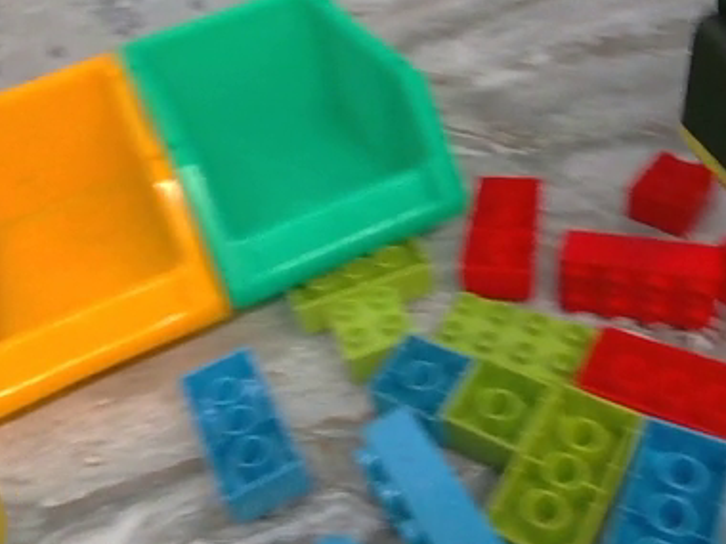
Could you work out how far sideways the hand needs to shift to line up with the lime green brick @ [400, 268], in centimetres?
1.4 cm right.
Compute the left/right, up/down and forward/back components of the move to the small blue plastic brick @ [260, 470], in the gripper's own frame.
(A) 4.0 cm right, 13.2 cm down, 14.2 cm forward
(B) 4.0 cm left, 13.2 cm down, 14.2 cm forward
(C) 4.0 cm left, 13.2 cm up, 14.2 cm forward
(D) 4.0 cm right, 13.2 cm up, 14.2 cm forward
B
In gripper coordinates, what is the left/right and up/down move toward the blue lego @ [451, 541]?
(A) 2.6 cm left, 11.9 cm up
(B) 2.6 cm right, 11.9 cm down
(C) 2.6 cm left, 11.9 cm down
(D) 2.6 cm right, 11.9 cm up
B
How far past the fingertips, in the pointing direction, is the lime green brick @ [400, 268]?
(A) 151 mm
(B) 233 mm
B
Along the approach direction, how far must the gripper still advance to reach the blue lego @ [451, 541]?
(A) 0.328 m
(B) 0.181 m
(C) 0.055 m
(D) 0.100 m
D
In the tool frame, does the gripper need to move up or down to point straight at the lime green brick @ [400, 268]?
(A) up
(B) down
B
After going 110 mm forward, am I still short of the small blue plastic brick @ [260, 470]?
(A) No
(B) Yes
B
